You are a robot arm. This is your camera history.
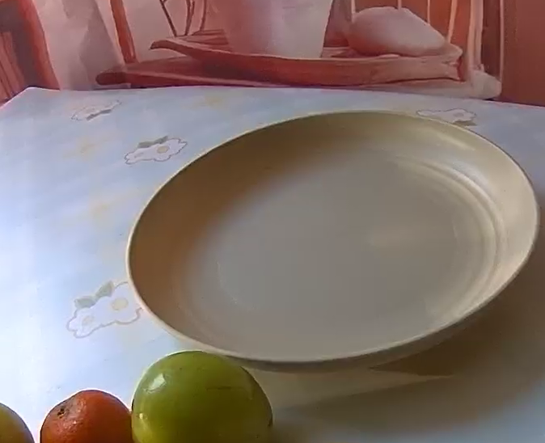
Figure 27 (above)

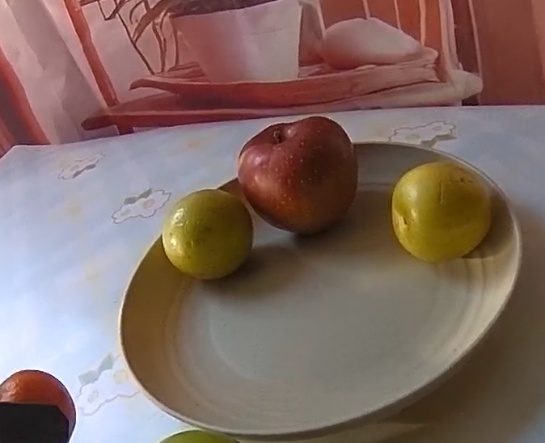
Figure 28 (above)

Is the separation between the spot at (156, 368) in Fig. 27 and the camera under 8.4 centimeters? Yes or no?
no

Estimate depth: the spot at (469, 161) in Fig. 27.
~31.2 centimeters

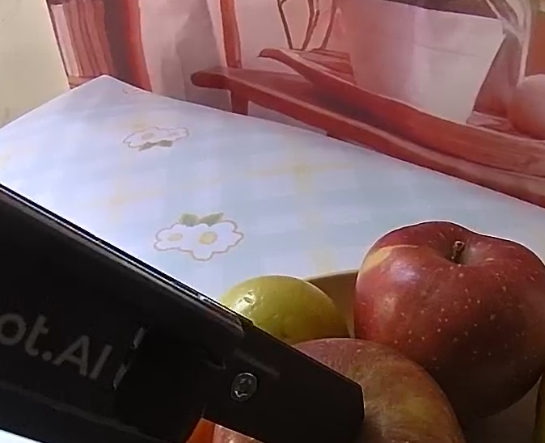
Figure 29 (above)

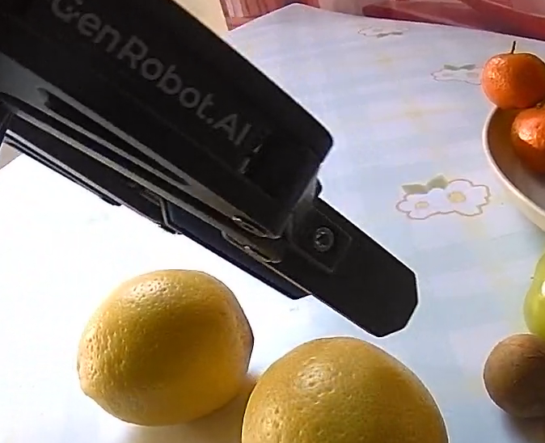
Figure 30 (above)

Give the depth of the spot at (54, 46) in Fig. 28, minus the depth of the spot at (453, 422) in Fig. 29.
55.3 centimeters

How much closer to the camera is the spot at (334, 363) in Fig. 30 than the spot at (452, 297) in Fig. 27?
12.9 centimeters

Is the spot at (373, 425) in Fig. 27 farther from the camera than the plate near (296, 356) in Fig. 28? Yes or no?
no

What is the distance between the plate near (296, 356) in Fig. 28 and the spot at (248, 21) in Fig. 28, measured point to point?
~38.9 centimeters

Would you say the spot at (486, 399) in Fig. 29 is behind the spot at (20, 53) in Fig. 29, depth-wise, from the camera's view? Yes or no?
no

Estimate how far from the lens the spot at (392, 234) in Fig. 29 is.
~19.2 centimeters

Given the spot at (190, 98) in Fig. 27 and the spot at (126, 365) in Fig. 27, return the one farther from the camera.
the spot at (190, 98) in Fig. 27

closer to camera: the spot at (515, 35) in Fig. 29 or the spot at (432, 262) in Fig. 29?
the spot at (432, 262) in Fig. 29

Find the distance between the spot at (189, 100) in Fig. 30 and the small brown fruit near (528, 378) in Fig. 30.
~13.9 centimeters

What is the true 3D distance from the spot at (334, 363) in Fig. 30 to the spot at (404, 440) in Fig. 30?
~2.2 centimeters

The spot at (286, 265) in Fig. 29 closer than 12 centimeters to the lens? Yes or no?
no

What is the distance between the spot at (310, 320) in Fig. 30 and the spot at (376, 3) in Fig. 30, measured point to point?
~57.8 centimeters

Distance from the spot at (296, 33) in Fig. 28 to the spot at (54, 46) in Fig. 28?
~30.2 centimeters

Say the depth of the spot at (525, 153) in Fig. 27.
~34.9 centimeters

